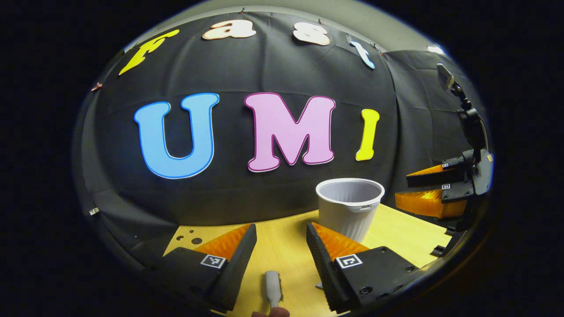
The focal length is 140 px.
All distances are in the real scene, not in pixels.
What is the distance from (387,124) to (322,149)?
21.93 inches

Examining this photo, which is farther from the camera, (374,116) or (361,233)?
(374,116)

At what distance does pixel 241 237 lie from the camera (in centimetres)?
10.7

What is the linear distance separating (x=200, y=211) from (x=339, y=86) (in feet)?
2.697

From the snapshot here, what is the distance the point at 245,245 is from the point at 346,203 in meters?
0.291

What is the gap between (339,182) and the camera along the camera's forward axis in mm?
468

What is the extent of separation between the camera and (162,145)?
0.329 m

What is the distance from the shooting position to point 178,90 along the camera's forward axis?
308 mm

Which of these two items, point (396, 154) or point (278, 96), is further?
point (396, 154)

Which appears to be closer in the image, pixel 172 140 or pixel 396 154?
pixel 172 140

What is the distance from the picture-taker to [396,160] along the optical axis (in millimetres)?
779

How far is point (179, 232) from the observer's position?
43.3 cm

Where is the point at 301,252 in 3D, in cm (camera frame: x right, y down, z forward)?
(7.0, 35.3, 39.0)

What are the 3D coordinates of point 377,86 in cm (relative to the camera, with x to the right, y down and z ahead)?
(57.5, -50.5, 57.1)

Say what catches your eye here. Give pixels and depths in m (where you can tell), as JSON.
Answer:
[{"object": "white ribbed garbage bin", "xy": [350, 207], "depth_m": 0.299}, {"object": "yellow table", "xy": [291, 246], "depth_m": 0.422}, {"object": "grey broom", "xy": [272, 287]}]

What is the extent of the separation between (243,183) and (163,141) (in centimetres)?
32.6

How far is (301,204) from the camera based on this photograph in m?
0.588

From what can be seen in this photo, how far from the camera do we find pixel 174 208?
40.5 cm
